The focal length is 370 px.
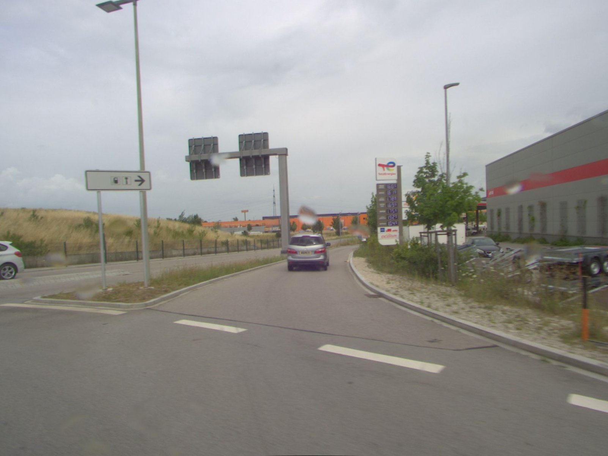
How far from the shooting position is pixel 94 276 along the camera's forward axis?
49.2 feet

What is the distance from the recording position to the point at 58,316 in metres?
7.16

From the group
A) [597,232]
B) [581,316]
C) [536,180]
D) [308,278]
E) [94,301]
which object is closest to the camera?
[581,316]

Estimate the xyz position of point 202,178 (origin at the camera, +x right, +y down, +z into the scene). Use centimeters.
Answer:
(-771, -358, 2853)

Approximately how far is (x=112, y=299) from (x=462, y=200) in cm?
1093

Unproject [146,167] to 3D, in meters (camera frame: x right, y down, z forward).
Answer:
(-4.25, -1.57, 10.20)

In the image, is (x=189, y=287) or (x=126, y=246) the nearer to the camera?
(x=189, y=287)

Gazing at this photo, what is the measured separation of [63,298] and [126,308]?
240 cm

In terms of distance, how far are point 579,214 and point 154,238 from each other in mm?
41532

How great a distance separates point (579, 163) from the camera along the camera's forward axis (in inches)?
1093

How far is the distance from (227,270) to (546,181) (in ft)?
101

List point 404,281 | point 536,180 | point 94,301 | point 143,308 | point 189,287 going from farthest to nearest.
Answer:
point 536,180 > point 404,281 > point 189,287 > point 94,301 > point 143,308

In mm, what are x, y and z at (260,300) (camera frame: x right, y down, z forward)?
(-999, 1602, 8557)

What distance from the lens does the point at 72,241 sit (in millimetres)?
32140

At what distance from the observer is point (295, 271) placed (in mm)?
16445

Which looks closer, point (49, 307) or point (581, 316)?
point (581, 316)

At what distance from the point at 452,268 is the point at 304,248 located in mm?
5785

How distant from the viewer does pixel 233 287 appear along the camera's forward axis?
10911mm

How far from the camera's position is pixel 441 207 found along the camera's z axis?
1316 cm

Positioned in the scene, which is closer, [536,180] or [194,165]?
[194,165]

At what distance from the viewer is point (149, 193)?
33.6ft

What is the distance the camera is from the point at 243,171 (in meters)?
27.9

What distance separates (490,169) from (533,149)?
11685 millimetres
